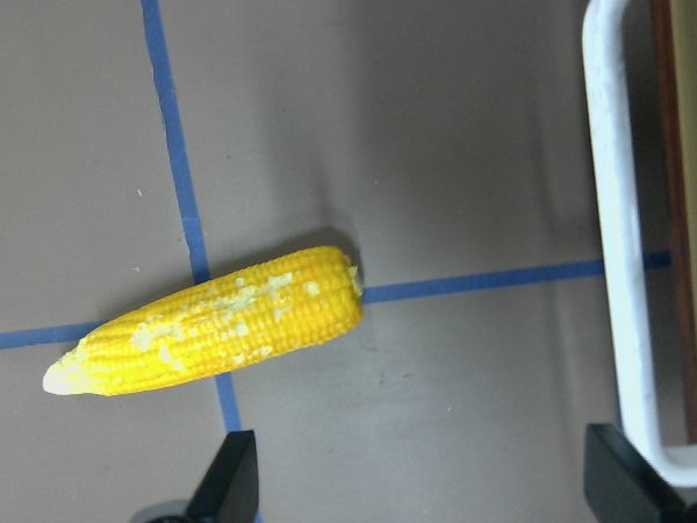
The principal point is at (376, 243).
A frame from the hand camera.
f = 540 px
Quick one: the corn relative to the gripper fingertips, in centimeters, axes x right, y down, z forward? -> (-7.0, -2.4, 10.6)
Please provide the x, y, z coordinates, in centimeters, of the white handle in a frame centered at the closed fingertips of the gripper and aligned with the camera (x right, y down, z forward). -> (9.9, 2.0, 2.8)
